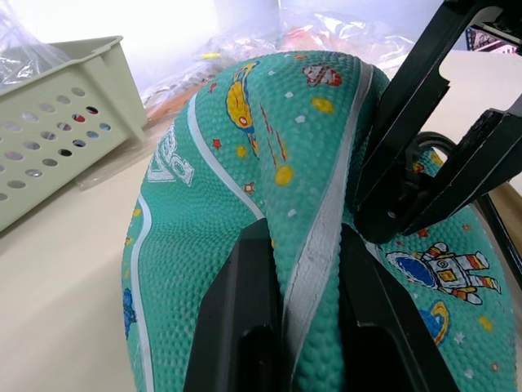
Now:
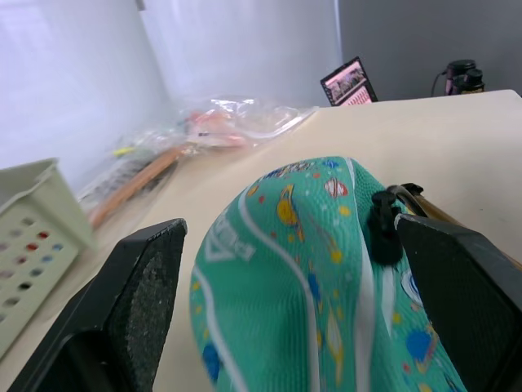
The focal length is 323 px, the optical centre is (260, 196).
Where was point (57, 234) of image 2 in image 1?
[106, 114]
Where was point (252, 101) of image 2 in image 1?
[362, 25]
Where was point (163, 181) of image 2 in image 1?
hidden
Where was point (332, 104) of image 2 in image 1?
[469, 49]
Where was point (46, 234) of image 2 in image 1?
[95, 111]
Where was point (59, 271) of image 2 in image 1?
[102, 150]
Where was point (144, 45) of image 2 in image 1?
out of view
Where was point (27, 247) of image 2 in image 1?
[73, 117]
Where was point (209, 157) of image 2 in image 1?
hidden
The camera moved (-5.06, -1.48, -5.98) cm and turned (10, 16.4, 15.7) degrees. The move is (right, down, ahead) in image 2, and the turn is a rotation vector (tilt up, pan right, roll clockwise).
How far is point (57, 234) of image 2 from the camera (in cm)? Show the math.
Match in image 1: (106, 114)
Lens distortion: small
Without the rotation = (106, 114) rotated by (-10, -16.4, -15.7) degrees = (-37, 228)
Shift in x = -37 - 57 = -94 px
Pixels from centre = -37 - 260 = -297 px
Depth = (focal length * move right - pixels from centre * move ahead) / shift = (323 * (-5.06) - (-297) * (-5.98)) / (-94) = (-1634.38 - 1776.06) / (-94) = -3410.44 / (-94) = 36.3 cm
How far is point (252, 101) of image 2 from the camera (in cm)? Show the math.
Match in image 1: (362, 25)
Lens distortion: small
Without the rotation = (362, 25) rotated by (-10, -16.4, -15.7) degrees = (226, 88)
Shift in x = 226 - 252 = -26 px
Pixels from centre = 226 - 260 = -34 px
Depth = (focal length * move right - pixels from centre * move ahead) / shift = (323 * (-5.06) - (-34) * (-5.98)) / (-26) = (-1634.38 - 203.32) / (-26) = -1837.7 / (-26) = 70.7 cm
